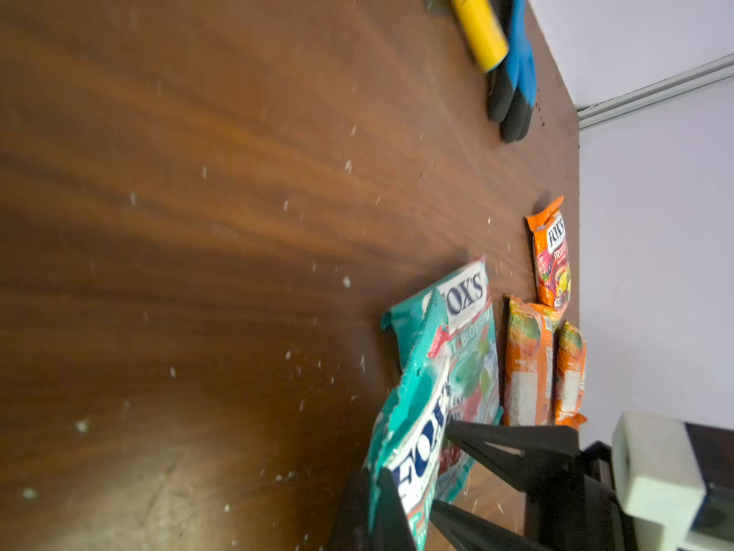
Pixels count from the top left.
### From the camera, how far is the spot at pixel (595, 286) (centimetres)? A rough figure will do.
64 centimetres

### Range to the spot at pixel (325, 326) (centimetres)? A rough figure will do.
18 centimetres

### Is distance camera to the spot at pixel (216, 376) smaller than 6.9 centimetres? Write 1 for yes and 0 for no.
0

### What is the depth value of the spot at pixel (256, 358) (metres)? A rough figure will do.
0.15 metres

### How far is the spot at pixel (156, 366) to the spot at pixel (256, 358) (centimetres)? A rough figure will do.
4 centimetres

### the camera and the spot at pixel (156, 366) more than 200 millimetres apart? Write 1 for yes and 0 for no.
0

